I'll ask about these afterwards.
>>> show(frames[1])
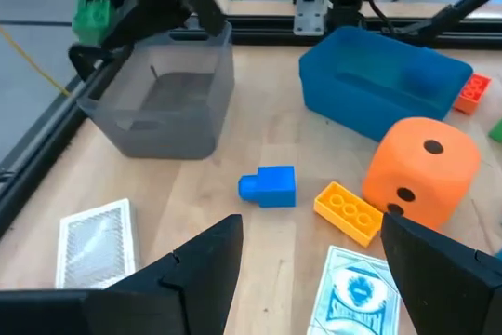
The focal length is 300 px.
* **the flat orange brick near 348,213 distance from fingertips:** 0.20 meters.
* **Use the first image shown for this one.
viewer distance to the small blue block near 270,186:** 0.30 meters.
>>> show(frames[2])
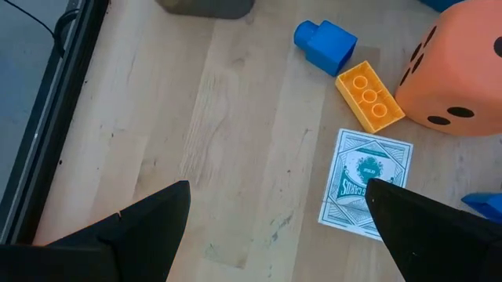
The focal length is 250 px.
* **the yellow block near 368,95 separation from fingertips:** 0.18 meters.
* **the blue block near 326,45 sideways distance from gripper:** 0.06 meters right.
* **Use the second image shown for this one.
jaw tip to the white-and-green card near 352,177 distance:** 0.14 meters.
